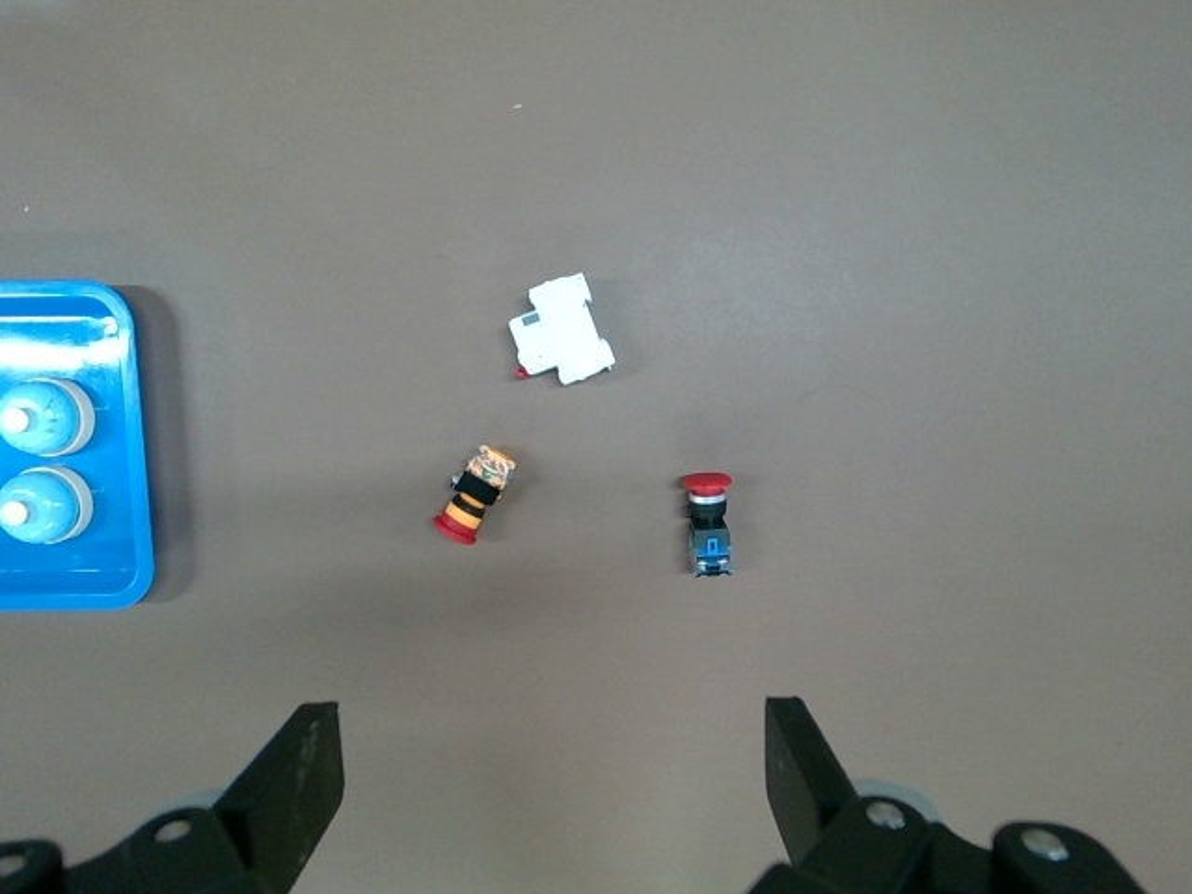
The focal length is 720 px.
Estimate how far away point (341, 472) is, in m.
0.597
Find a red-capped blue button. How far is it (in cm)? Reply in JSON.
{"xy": [706, 520], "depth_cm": 56.5}
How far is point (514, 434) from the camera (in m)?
0.591
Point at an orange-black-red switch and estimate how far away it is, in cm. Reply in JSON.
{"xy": [474, 496], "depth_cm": 56.8}
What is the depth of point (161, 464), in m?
0.599
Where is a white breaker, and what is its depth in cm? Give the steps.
Position in the image: (559, 334)
Edge pixels: (536, 285), (573, 383)
Size in the image = sqrt((573 - 536)^2 + (383 - 285)^2) = 105 px
Physical size: about 7.8 cm
Distance from the camera = focal length * physical size / size in the image = 720 * 7.8 / 105 = 53.5 cm
